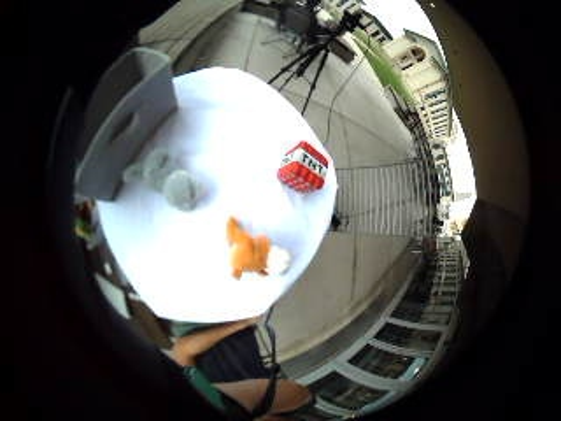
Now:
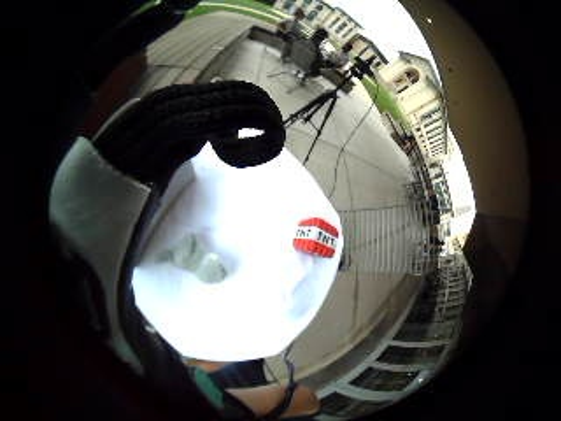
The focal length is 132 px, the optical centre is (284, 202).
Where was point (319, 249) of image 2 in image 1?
[304, 173]
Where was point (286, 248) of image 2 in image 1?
[271, 179]
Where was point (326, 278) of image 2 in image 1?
[318, 219]
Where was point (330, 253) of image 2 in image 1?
[318, 182]
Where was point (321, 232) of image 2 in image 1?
[306, 155]
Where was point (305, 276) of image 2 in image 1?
[294, 215]
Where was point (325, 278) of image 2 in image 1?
[316, 219]
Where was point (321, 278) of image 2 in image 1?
[312, 220]
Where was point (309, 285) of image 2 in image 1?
[298, 227]
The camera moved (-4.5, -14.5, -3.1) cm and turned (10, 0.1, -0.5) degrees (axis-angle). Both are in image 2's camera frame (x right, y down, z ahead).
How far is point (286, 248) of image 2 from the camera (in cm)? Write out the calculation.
Same point in image 1: (271, 179)
Lens distortion: small
With the camera's turn undone = (271, 179) rotated by (-10, -0.1, 0.5) degrees = (271, 202)
Disparity in y = 202 - 248 = -46 px
Pixels from centre = 202 - 202 = 0 px
Depth = (focal length × move down - pixels from centre × move ahead) / disparity = (132 × (-14.5) - 0 × (-3.1)) / (-46) = (-1914 - 0) / (-46) = -1914 / (-46) = 41.6 cm
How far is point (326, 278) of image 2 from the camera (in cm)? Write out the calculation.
Same point in image 1: (318, 219)
Lens distortion: too large to triangulate
Depth ≈ 44.9 cm
